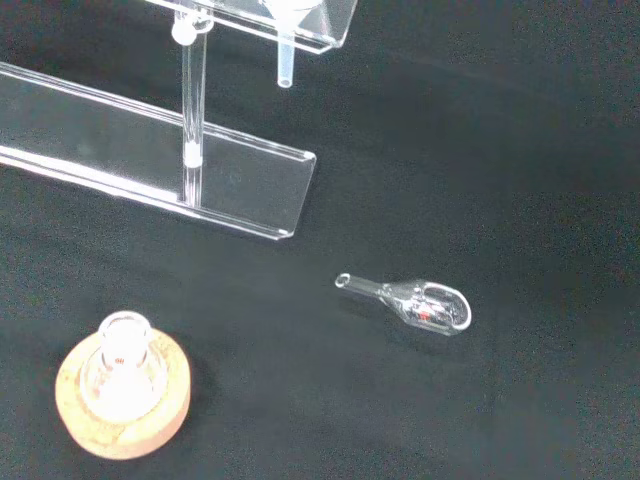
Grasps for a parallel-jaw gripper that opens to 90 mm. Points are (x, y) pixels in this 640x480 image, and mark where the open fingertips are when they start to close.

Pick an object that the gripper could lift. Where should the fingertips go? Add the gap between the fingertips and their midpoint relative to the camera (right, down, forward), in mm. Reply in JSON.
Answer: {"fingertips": [[63, 345], [189, 361]], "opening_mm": 72, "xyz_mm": [-114, 66, 359]}

